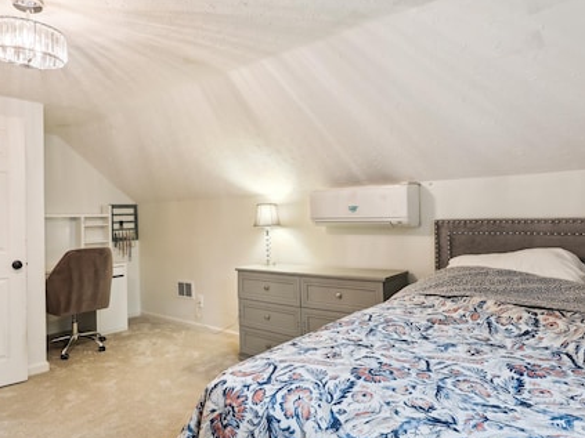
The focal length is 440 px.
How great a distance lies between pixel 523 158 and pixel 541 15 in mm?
1018

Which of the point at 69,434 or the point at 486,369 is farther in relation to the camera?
the point at 69,434

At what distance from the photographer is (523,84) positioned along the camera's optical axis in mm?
2333

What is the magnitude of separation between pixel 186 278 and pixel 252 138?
6.67ft

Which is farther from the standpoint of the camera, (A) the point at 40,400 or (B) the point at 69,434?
(A) the point at 40,400

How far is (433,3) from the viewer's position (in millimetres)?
2040

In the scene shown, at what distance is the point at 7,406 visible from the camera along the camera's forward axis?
8.83 ft

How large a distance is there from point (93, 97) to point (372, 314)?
2.68m

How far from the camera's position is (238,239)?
14.3 ft

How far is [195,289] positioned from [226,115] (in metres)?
2.15

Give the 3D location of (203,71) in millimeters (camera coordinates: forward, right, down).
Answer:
(2813, -577, -956)

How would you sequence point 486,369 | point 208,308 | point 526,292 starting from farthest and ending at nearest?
point 208,308 → point 526,292 → point 486,369

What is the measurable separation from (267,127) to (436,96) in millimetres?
1235

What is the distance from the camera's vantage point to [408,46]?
2.31 m

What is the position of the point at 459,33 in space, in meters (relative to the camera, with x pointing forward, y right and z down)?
(2.16, 0.80, -0.89)

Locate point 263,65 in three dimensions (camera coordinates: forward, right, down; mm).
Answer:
(2700, -184, -945)

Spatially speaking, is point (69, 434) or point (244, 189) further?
point (244, 189)

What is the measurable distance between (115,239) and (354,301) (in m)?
3.15

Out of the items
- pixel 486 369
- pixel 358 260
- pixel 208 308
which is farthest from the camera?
pixel 208 308

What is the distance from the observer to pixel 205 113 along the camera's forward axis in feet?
11.0

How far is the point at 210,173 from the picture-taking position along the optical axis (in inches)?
161

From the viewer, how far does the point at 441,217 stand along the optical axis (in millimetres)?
3183

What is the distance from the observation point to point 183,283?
15.8 feet
